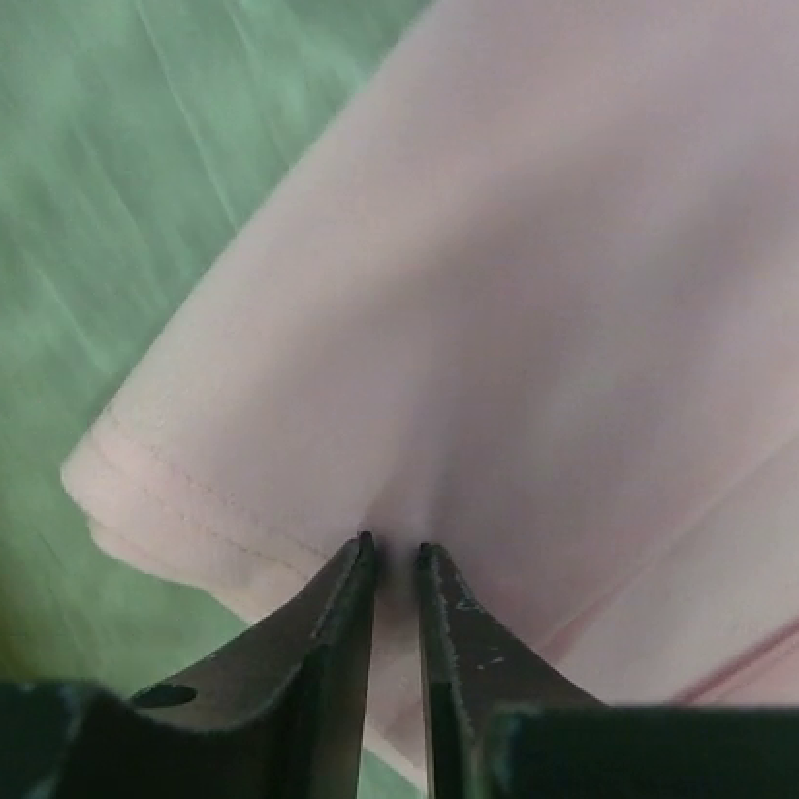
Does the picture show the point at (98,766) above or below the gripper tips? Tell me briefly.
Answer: In the picture, the point at (98,766) is below the gripper tips.
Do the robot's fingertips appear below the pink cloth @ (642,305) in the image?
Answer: Yes.
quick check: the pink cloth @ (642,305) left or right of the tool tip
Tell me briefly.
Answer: The pink cloth? right.
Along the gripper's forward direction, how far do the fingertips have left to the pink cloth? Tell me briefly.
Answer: I'd say 2.5 centimeters.
